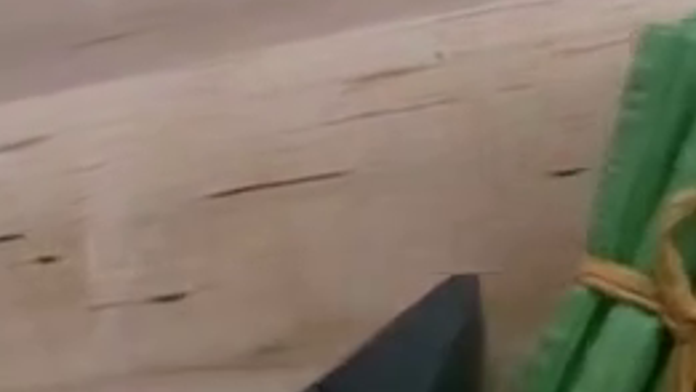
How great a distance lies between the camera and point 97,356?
123 millimetres

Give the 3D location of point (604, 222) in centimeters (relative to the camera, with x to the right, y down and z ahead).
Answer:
(2.8, 0.3, 9.3)

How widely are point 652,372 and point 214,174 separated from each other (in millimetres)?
64

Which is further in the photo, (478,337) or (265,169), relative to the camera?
(265,169)

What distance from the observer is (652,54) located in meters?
0.093

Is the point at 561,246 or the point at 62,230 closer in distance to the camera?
the point at 561,246

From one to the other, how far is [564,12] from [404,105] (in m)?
0.025

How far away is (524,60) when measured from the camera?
11.3 cm

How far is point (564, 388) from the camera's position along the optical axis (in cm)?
9.3

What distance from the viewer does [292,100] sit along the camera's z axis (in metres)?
0.122

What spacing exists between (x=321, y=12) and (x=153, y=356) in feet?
0.166

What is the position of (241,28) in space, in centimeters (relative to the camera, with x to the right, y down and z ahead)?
(-1.4, -2.4, 12.6)

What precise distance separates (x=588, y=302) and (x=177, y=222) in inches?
2.29

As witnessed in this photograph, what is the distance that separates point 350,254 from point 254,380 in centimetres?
2.0

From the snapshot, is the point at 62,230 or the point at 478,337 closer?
the point at 478,337

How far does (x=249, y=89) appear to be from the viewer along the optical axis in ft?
0.406

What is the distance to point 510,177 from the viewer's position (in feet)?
0.365

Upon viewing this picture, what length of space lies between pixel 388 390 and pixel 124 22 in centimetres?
7.8

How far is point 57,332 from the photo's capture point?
126 mm

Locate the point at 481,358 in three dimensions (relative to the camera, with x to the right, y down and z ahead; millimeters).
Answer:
(15, 18, 98)

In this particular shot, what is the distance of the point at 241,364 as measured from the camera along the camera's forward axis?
118 mm
